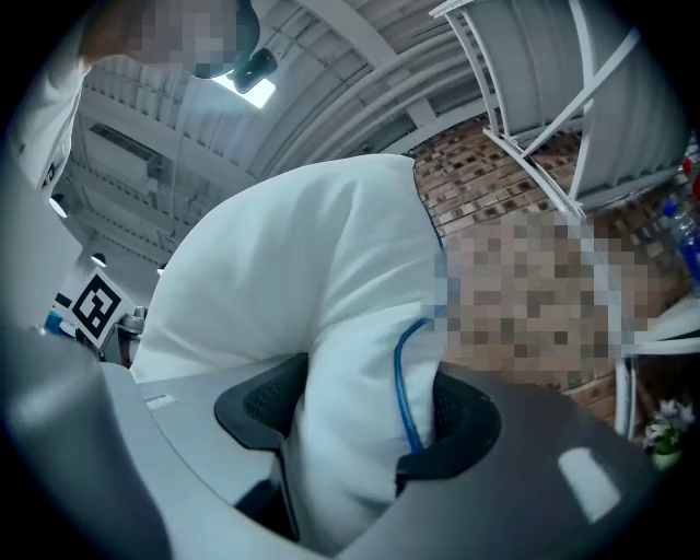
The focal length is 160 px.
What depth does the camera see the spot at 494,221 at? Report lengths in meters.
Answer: It's roughly 0.488m from the lens.
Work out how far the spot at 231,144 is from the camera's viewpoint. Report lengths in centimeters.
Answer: Looks like 136.3cm.
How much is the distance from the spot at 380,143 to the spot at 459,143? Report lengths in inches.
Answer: That's roughly 41.6in.
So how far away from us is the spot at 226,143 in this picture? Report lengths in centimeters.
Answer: About 134.1cm from the camera.
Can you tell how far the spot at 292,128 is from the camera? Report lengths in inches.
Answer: Estimated at 51.4in.
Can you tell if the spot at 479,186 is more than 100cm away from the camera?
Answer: no
